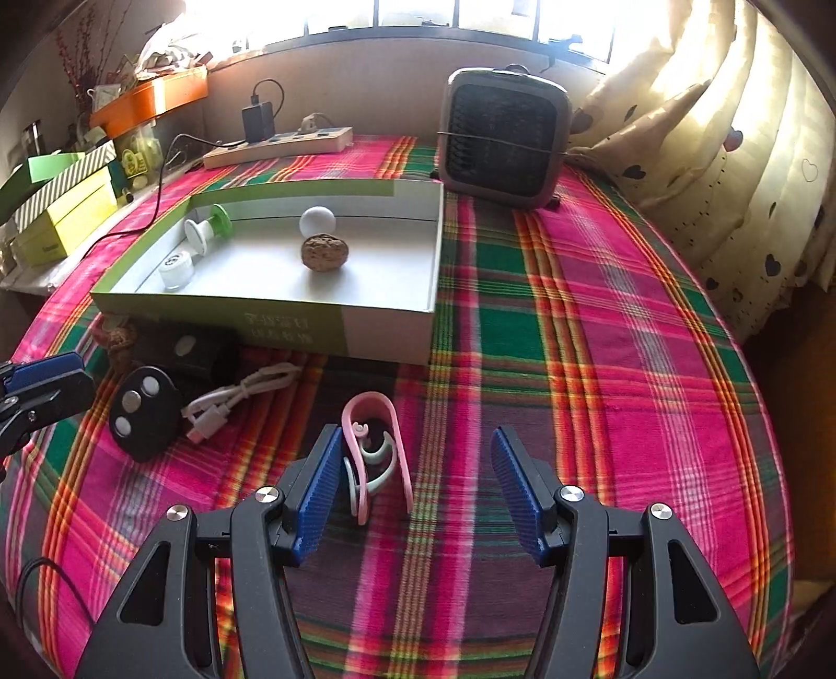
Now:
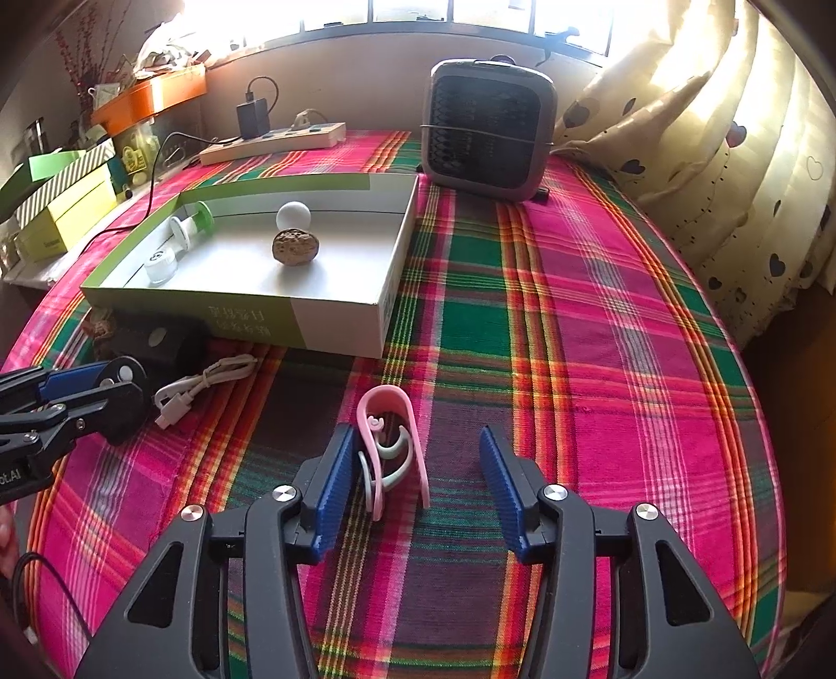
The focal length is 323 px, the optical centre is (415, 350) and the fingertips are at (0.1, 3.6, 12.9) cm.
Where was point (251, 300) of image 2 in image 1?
[282, 306]
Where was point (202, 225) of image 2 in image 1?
[218, 229]
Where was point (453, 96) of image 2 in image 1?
[472, 105]
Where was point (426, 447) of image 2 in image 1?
[478, 449]
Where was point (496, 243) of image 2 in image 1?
[518, 250]
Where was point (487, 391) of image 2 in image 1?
[529, 394]
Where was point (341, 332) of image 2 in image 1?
[385, 339]
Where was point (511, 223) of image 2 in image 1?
[530, 230]
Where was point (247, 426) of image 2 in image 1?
[293, 437]
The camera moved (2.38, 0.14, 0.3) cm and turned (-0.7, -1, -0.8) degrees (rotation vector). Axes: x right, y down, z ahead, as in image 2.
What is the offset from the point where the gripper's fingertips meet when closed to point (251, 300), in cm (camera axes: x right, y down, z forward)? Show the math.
Match in image 1: (282, 306)
Lens distortion: too large to triangulate
Depth by eye ≈ 12.5 cm
Right of the camera ≈ -7.1 cm
Down from the camera ≈ -2.2 cm
Offset = (right, down, depth) − fingertips = (-7.1, -2.2, 12.5) − (0.1, 3.6, 12.9) = (-7.2, -5.8, -0.4) cm
Would closing now pinch that exact spot? no
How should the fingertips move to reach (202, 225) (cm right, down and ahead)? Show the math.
Match in image 1: (218, 229)
Lens distortion: too large to triangulate
Depth by eye ≈ 20.8 cm
Right of the camera ≈ -17.5 cm
Down from the camera ≈ -10.3 cm
Offset = (right, down, depth) − fingertips = (-17.5, -10.3, 20.8) − (0.1, 3.6, 12.9) = (-17.6, -13.9, 7.9) cm
Would closing now pinch that exact spot? no
